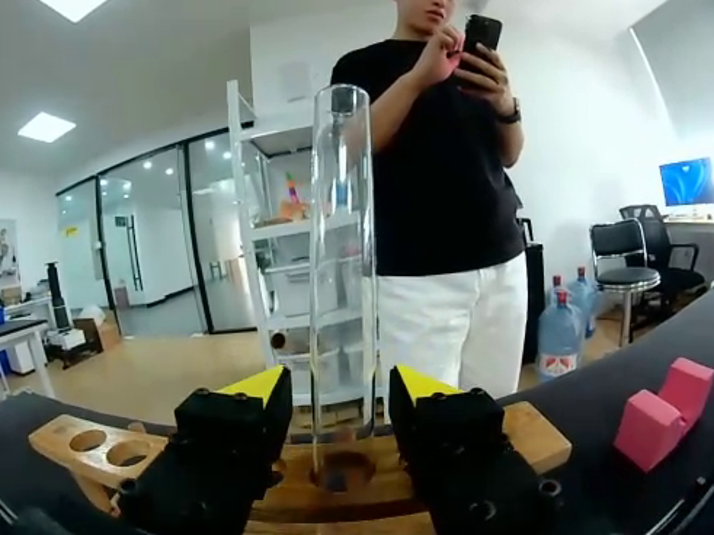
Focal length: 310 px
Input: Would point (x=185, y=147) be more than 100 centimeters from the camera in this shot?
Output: Yes
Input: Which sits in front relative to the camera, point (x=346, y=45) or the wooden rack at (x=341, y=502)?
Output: The wooden rack at (x=341, y=502)
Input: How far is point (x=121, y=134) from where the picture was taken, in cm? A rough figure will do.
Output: 269 centimeters
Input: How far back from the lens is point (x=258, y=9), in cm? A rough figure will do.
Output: 149 centimeters
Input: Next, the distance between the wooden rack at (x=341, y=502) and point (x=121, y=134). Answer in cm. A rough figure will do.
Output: 424 centimeters
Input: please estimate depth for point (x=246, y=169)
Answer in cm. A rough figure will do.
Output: 157 centimeters
